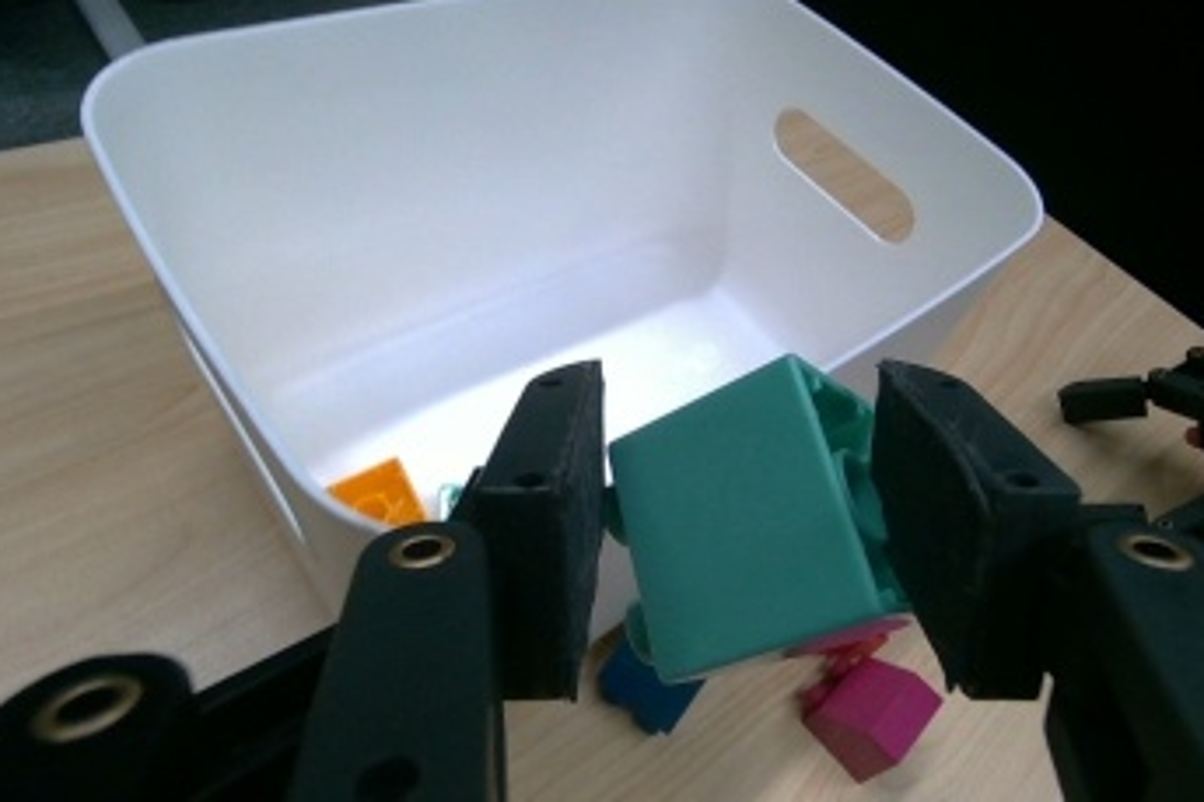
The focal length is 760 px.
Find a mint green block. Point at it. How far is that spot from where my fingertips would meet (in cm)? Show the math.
Where the fingertips would meet: at (730, 433), depth ≈ 11.4 cm
Mint green block: at (750, 509), depth ≈ 9.6 cm
Ahead = object depth − fingertip depth = 9.6 − 11.4 = -1.8 cm
Right of the fingertips ≈ 0.1 cm
Down from the fingertips ≈ 0.8 cm
Total distance = √(ahead² + right² + down²) = √((-1.8)² + 0.1² + 0.8²) = 2.0 cm
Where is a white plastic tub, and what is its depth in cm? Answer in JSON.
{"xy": [467, 190], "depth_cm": 31.4}
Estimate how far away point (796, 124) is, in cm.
54.0
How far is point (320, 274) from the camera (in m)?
0.29
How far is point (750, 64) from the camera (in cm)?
33.8
